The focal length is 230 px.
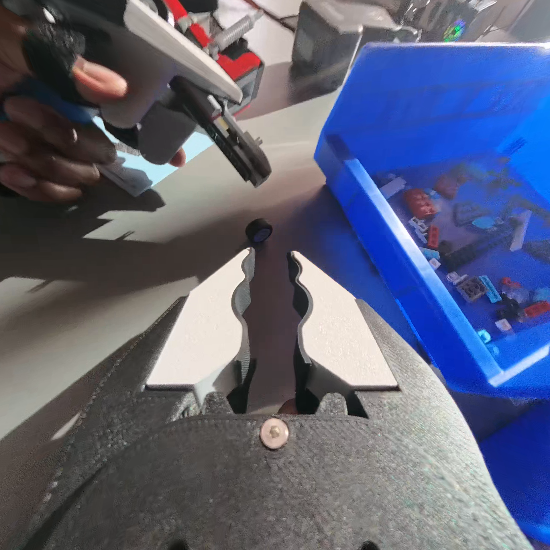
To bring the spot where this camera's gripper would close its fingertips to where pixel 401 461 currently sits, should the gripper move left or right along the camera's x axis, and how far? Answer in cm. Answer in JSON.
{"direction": "right", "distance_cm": 2.7}

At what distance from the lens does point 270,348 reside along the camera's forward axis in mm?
161

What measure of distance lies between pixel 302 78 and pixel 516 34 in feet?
10.576

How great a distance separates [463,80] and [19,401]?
386 mm

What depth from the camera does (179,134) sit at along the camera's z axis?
182 millimetres

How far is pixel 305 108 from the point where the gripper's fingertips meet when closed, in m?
0.230

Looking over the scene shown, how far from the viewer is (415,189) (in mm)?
233

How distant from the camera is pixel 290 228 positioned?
20.5 centimetres

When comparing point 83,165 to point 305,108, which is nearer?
point 83,165

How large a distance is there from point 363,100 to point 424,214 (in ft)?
0.378

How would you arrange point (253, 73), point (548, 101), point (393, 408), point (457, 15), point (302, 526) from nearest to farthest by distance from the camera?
1. point (302, 526)
2. point (393, 408)
3. point (253, 73)
4. point (548, 101)
5. point (457, 15)

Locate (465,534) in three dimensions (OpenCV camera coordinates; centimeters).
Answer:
(3.2, 4.4, 3.9)

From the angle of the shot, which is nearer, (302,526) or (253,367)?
(302,526)

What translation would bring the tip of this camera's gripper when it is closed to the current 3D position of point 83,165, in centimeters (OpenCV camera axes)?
(-13.0, -6.1, 0.6)

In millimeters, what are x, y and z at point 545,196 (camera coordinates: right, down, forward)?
(320, -93, 273)

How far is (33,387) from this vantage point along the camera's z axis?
131 mm

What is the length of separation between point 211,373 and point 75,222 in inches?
7.26

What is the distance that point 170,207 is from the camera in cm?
19.3

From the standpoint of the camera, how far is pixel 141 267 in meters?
0.169

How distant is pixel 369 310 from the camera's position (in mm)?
91

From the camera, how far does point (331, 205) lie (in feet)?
0.734

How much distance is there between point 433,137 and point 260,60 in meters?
0.197

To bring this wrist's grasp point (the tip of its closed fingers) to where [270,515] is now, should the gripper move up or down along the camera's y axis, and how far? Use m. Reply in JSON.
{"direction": "down", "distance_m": 0.056}

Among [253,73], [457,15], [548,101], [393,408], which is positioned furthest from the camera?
[457,15]

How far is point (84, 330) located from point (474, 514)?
0.189 meters

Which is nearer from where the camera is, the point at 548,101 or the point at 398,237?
the point at 398,237

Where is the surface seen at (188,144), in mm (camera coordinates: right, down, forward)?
(-85, -127, 224)
